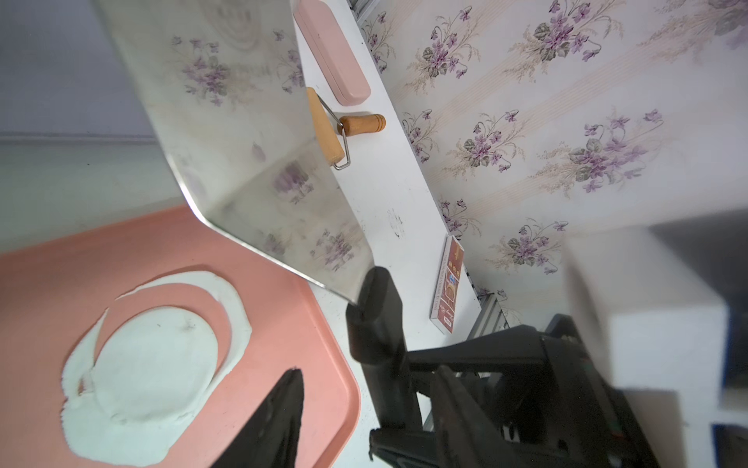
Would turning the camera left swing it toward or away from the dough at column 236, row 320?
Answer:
toward
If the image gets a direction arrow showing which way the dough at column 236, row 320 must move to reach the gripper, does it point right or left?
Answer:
right
